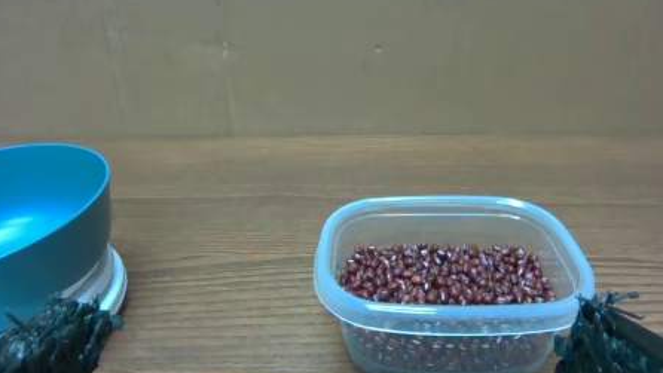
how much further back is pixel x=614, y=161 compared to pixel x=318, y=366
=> 0.223 m
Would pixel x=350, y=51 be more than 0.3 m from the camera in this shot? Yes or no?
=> yes
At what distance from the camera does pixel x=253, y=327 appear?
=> 0.350 m
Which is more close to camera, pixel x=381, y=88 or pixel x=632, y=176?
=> pixel x=632, y=176
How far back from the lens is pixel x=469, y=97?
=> 0.602 m
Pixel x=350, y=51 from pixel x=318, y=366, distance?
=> 0.390 m
